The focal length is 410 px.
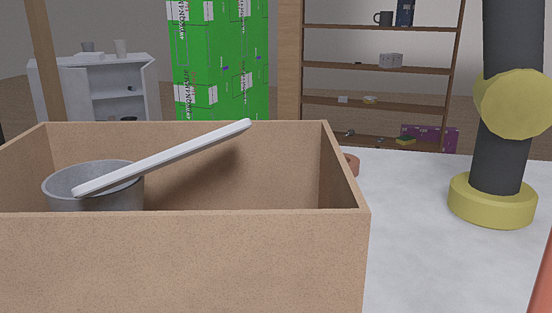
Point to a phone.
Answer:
(160, 160)

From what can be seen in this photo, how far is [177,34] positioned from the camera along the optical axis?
51.3cm

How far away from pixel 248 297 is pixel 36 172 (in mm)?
270

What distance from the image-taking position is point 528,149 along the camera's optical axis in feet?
1.474

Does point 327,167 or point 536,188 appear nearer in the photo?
point 327,167

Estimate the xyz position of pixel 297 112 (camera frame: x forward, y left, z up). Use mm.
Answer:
(1930, -99, 205)

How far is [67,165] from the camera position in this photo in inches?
17.60

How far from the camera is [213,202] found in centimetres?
46.8

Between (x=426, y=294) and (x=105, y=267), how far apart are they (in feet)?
0.872

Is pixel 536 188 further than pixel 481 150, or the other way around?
pixel 536 188

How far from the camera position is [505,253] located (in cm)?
42.0

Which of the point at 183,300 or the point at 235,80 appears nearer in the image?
the point at 183,300

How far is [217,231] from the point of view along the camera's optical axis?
258 mm

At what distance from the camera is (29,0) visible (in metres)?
1.574

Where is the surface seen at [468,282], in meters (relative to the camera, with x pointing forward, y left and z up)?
(0.379, -0.176, -0.115)

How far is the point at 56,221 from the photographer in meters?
0.253

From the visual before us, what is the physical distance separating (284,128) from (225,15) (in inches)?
7.65

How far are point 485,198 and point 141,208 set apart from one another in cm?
36.5
